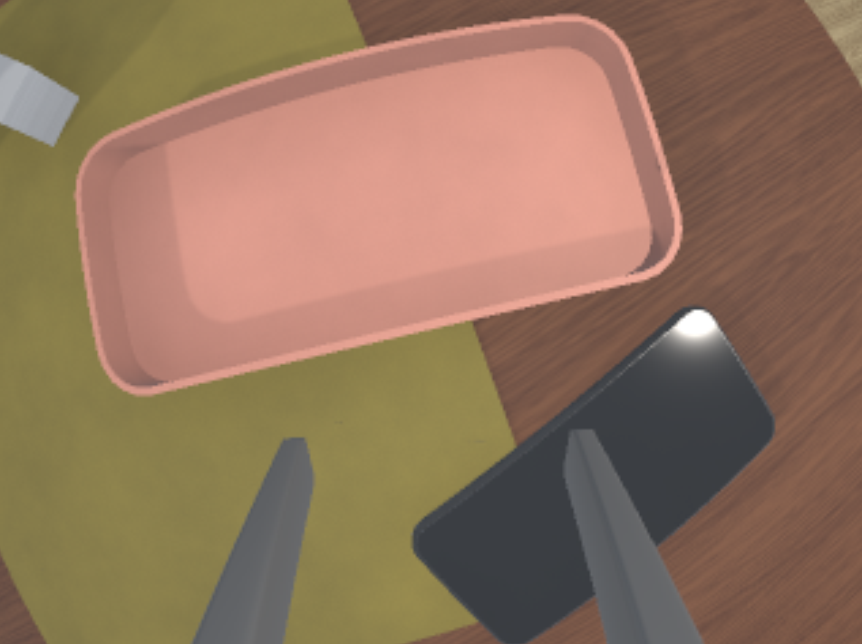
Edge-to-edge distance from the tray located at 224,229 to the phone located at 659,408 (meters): 0.021
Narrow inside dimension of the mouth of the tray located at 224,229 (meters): 0.095
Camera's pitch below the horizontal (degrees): 90
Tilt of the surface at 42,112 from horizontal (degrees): 90
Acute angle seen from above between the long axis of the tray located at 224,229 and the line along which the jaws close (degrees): 11
